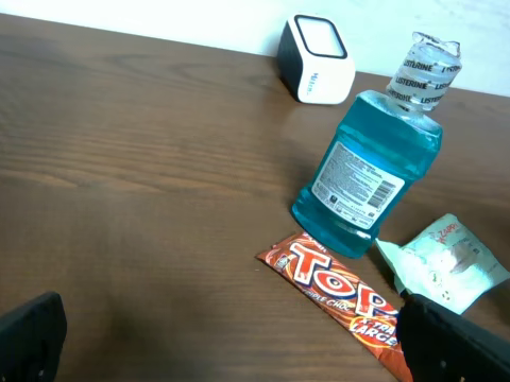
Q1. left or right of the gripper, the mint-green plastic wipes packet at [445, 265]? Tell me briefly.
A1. Right!

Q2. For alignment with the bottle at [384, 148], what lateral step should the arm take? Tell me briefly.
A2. It comes to 109 mm to the right.

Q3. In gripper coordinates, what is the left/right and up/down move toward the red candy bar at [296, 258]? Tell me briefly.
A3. It's 54 mm to the right and 95 mm down.

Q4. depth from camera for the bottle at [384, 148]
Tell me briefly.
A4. Looks like 241 mm.

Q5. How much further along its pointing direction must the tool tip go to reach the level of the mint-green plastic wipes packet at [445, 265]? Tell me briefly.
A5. Something like 162 mm.

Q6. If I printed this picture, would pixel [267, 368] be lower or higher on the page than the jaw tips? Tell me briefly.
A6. In the picture, pixel [267, 368] appears lower than the jaw tips.

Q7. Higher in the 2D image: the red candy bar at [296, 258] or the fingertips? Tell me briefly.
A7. The red candy bar at [296, 258] is higher in the 2D image.

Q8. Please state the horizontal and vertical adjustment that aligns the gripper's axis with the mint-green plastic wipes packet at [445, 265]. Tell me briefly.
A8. Shift 183 mm to the right and 112 mm down.

